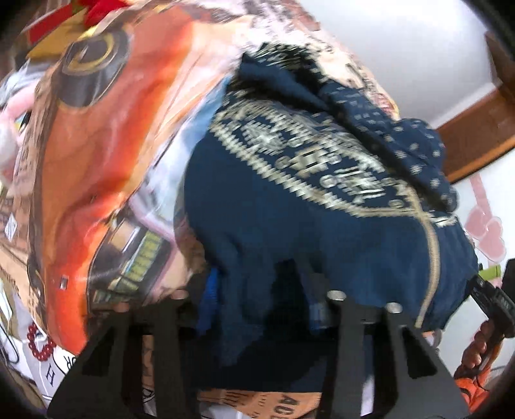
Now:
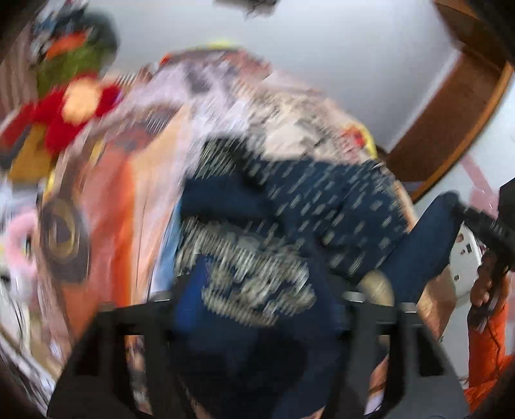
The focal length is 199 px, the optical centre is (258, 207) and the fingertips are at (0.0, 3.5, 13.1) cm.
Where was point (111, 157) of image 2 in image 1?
[178, 12]
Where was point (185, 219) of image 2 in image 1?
[233, 90]
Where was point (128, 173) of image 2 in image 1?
[191, 29]
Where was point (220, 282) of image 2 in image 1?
[270, 145]
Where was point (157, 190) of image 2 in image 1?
[212, 57]
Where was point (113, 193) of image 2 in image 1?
[170, 36]
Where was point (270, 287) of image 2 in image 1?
[331, 159]
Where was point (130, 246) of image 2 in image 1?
[167, 88]
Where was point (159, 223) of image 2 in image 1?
[205, 82]
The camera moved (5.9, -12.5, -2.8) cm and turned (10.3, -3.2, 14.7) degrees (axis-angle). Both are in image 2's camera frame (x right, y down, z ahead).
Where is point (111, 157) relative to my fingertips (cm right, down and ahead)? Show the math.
In image 1: (178, 12)
Lens distortion: too large to triangulate
Estimated depth ≈ 23.2 cm
Right of the camera ≈ -22.2 cm
Down from the camera ≈ -7.5 cm
Offset = (right, down, depth) − fingertips = (-22.2, -7.5, 23.2) − (0.0, 3.5, 13.1) = (-22.2, -11.0, 10.1) cm
Between the fingers? no
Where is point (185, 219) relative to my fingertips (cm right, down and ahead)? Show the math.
In image 1: (233, 90)
Lens distortion: too large to triangulate
Estimated depth ≈ 29.2 cm
Right of the camera ≈ -11.2 cm
Down from the camera ≈ 1.7 cm
Offset = (right, down, depth) − fingertips = (-11.2, 1.7, 29.2) − (0.0, 3.5, 13.1) = (-11.2, -1.8, 16.1) cm
Between the fingers? no
